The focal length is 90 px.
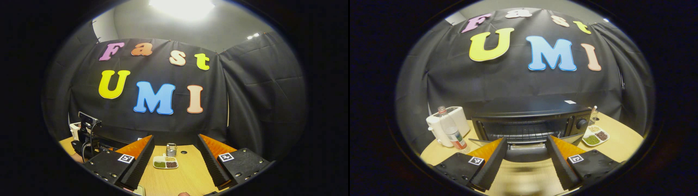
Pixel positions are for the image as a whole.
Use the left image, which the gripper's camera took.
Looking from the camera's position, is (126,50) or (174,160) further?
(126,50)

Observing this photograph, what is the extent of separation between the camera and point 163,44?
0.812 meters

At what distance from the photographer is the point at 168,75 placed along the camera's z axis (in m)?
0.759

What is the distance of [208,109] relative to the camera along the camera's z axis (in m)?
0.818

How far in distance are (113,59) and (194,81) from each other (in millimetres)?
896

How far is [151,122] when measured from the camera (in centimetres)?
68.5

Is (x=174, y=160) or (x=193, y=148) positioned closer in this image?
(x=174, y=160)

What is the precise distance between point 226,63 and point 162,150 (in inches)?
50.16

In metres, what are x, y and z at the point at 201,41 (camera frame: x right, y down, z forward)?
(0.453, -1.127, 1.128)

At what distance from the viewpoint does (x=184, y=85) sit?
782 mm

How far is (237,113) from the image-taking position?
2.367 ft

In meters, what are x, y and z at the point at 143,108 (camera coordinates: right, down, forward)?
(-0.256, 0.077, 0.675)

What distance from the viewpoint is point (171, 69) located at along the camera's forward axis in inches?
30.41

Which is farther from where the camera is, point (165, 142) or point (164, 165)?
point (165, 142)

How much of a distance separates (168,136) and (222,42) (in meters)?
2.043

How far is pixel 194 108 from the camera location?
77.7 centimetres

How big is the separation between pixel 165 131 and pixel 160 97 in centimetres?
33.0

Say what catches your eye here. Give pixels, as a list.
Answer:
- table (185,176)
